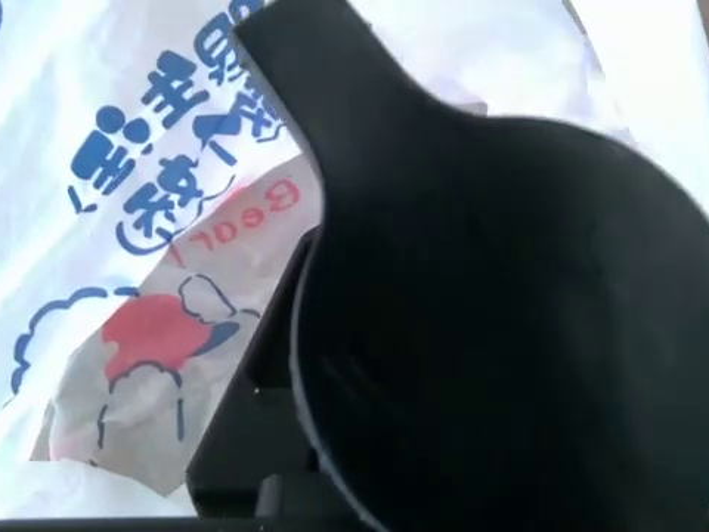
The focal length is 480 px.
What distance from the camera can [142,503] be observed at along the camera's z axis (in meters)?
0.182

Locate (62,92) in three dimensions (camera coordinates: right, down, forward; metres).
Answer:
(-0.090, -0.053, 0.149)

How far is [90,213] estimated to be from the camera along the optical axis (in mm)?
172

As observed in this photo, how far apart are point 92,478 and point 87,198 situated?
0.343 ft

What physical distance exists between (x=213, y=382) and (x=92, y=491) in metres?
0.058

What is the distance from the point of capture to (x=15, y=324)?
164 mm

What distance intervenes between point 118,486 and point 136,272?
0.082 metres

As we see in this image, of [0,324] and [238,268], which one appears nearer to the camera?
[0,324]

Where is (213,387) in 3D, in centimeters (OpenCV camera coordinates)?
(-6.1, 5.3, 21.1)

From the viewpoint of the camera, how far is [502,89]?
24.0cm

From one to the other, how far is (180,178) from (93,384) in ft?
0.322

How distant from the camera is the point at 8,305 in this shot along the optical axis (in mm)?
160

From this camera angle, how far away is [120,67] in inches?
6.23

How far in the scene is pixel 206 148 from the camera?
194 millimetres

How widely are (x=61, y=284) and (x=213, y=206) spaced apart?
62 millimetres

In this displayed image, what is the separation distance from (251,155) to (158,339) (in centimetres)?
9.0

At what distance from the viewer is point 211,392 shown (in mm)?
210

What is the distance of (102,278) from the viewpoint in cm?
18.0

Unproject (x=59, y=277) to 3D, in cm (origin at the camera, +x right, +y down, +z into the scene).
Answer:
(-10.4, 0.4, 17.0)

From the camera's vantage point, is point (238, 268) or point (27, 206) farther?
point (238, 268)
